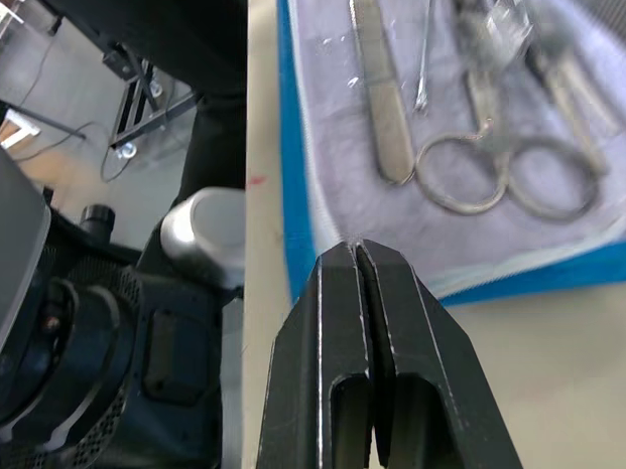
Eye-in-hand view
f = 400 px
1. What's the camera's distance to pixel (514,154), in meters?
Looks like 0.116 m.
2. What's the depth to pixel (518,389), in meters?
Somewhere near 0.089 m.
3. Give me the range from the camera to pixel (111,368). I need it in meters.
Roughly 0.224 m from the viewpoint.
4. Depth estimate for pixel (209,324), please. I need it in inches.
The depth is 11.7 in.
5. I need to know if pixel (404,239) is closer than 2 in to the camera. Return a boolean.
false
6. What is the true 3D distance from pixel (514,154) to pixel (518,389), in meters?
Estimated: 0.066 m.
